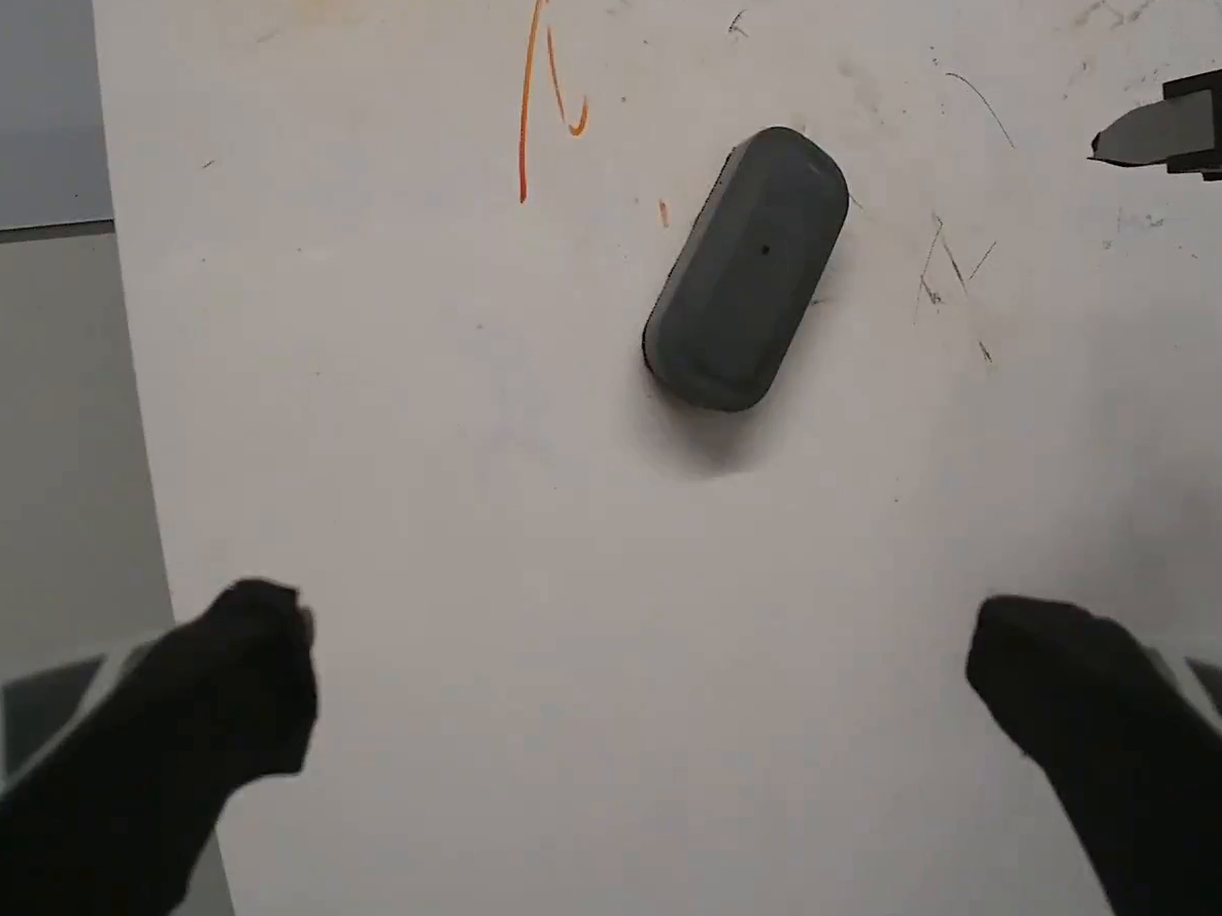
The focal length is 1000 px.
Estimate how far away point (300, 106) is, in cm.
36.3
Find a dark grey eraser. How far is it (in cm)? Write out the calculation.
Position in the image: (733, 302)
Opposite edges: (687, 401), (808, 139)
Size in pixels = sqrt((808 - 687)**2 + (401 - 139)**2) = 289 px
True size ~ 12.7 cm
Distance = focal length * true size / size in pixels = 1000 * 12.7 / 289 = 43.9 cm
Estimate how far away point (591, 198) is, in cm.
41.5
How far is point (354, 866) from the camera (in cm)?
35.9
